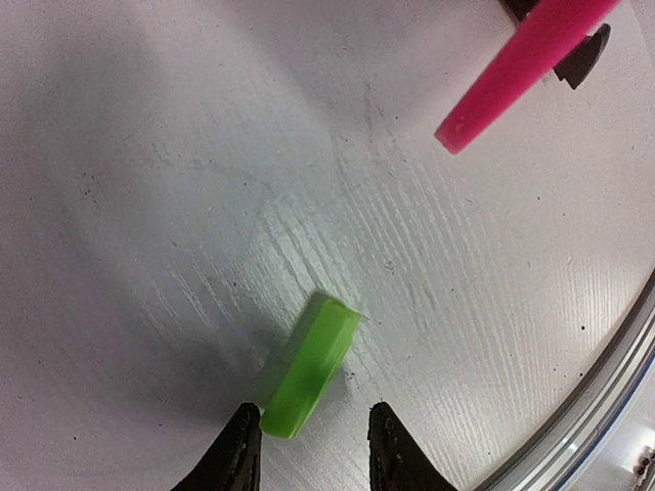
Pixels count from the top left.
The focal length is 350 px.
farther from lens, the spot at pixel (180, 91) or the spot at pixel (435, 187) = spot at pixel (435, 187)
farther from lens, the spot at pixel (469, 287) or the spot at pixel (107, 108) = spot at pixel (469, 287)
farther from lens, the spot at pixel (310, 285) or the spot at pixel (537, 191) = spot at pixel (537, 191)
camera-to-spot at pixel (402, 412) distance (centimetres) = 11.4
